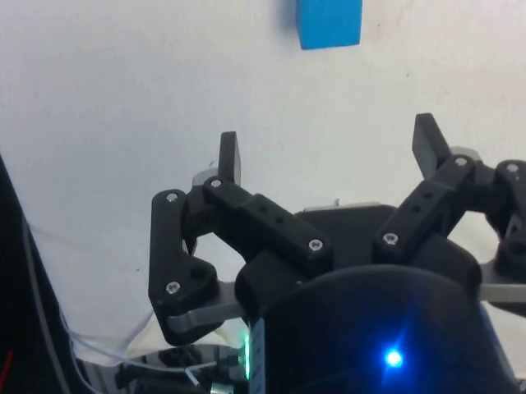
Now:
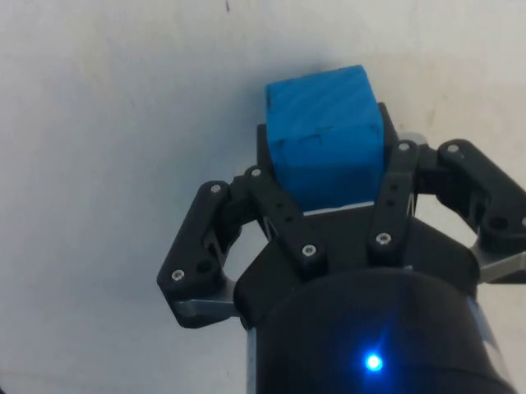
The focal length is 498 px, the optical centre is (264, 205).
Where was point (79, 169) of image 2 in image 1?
[154, 36]
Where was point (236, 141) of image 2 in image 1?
[268, 25]
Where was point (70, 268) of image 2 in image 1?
[125, 124]
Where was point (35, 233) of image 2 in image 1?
[107, 88]
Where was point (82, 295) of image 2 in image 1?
[128, 151]
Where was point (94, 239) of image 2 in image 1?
[150, 98]
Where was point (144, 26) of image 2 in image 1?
out of view
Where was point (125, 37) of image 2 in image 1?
out of view
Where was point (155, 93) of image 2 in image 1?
out of view
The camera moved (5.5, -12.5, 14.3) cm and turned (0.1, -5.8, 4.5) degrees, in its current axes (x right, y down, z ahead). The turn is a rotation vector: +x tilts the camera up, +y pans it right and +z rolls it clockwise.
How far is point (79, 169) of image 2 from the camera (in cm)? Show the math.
Match in image 1: (154, 36)
Lens distortion: small
Without the rotation = (154, 36) rotated by (-0.1, 5.8, -4.5) degrees = (193, 47)
Disparity in y = 47 - 169 = -122 px
Pixels from centre = 47 - 205 = -158 px
Depth = (focal length × move down - pixels from centre × move ahead) / disparity = (498 × (-12.5) - (-158) × 14.3) / (-122) = (-6225 - (-2259.4)) / (-122) = -3965.6 / (-122) = 32.5 cm
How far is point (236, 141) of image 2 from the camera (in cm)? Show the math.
Match in image 1: (268, 25)
Lens distortion: small
Without the rotation = (268, 25) rotated by (-0.1, 5.8, -4.5) degrees = (304, 23)
Disparity in y = 23 - 141 = -118 px
Pixels from centre = 23 - 205 = -182 px
Depth = (focal length × move down - pixels from centre × move ahead) / disparity = (498 × (-12.5) - (-182) × 14.3) / (-118) = (-6225 - (-2602.6)) / (-118) = -3622.4 / (-118) = 30.7 cm
